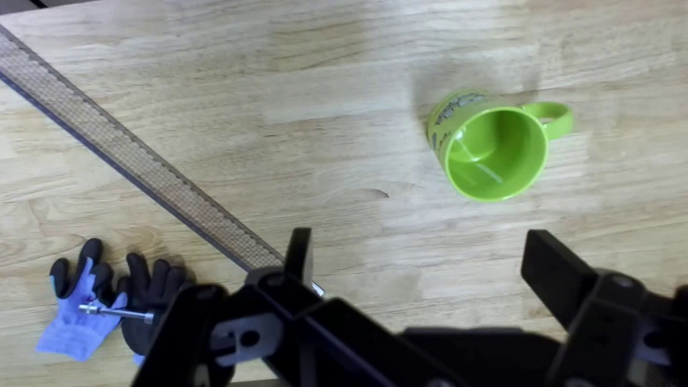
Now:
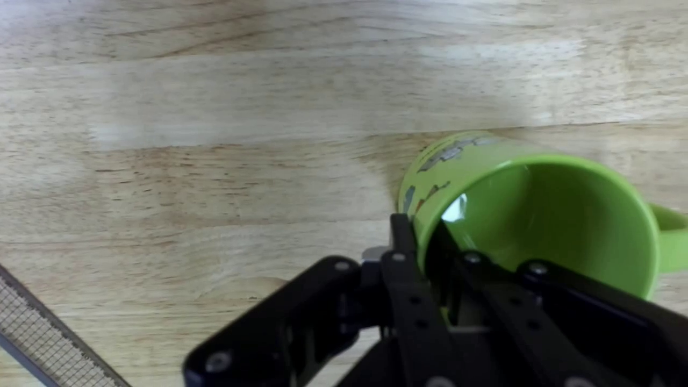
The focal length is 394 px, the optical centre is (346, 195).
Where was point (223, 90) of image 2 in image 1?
[340, 85]
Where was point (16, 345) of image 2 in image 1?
[217, 241]
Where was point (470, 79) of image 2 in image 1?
[479, 70]
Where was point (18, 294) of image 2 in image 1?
[218, 211]
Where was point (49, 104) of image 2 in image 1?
[237, 100]
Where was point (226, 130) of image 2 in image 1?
[341, 107]
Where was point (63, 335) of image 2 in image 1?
[245, 232]
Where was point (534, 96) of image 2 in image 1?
[513, 76]
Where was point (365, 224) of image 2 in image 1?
[420, 154]
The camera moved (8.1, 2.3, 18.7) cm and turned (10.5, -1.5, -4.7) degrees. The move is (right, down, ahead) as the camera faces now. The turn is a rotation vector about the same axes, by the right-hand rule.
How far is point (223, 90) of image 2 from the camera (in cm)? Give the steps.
Match in image 1: (340, 85)
Lens distortion: small
Without the rotation = (340, 85) rotated by (-10.5, 1.5, 4.7) degrees = (356, 160)
Shift in x = 356 − 223 = 133 px
Pixels from centre = 356 − 346 = 10 px
Depth = (focal length × move right − pixels from centre × move ahead) / shift = (394 × 8.1 − 10 × 18.7) / 133 = (3191.4 − 187) / 133 = 3004.4 / 133 = 22.6 cm
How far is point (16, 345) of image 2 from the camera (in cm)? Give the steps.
Match in image 1: (217, 241)
Lens distortion: small
Without the rotation = (217, 241) rotated by (-10.5, 1.5, 4.7) degrees = (217, 305)
Shift in x = 217 − 16 = 201 px
Pixels from centre = 217 − 346 = -129 px
Depth = (focal length × move right − pixels from centre × move ahead) / shift = (394 × 8.1 − (-129) × 18.7) / 201 = (3191.4 − (-2412.3)) / 201 = 5603.7 / 201 = 27.9 cm
